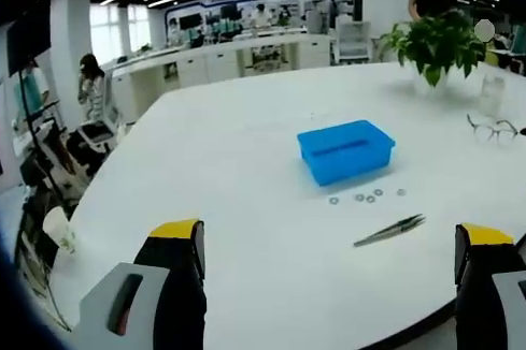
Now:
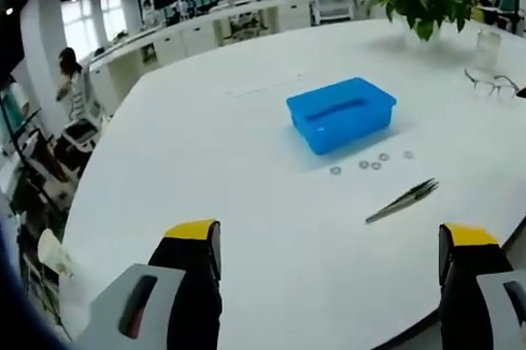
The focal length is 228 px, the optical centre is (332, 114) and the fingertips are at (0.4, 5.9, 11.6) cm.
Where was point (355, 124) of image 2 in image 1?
[356, 161]
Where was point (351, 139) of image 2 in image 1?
[351, 174]
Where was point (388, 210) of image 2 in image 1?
[375, 238]
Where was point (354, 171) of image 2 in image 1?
[350, 202]
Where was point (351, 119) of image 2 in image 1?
[353, 157]
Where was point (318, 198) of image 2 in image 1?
[316, 222]
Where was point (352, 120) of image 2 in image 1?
[354, 158]
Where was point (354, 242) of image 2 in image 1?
[345, 263]
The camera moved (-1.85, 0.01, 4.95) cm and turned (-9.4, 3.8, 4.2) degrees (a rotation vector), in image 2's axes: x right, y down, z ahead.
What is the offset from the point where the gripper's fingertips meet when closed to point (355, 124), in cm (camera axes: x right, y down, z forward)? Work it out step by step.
Match in image 1: (356, 161)
Lens distortion: too large to triangulate
Estimated depth ≈ 37.0 cm
Right of the camera = (x − centre x) × depth / focal length = (355 − 332) × 37.0 / 228 = 3.7 cm
Down from the camera = (y − centre y) × depth / focal length = (124 − 114) × 37.0 / 228 = 1.6 cm
Offset = (right, down, depth) − fingertips = (3.7, 1.6, 37.0) − (0.4, 5.9, 11.6) = (3.3, -4.3, 25.4) cm
Between the fingers? no
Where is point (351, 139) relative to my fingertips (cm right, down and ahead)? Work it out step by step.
Match in image 1: (351, 174)
Lens distortion: too large to triangulate
Estimated depth ≈ 38.3 cm
Right of the camera = (x − centre x) × depth / focal length = (351 − 332) × 38.3 / 228 = 3.2 cm
Down from the camera = (y − centre y) × depth / focal length = (139 − 114) × 38.3 / 228 = 4.2 cm
Offset = (right, down, depth) − fingertips = (3.2, 4.2, 38.3) − (0.4, 5.9, 11.6) = (2.8, -1.7, 26.7) cm
Between the fingers? no
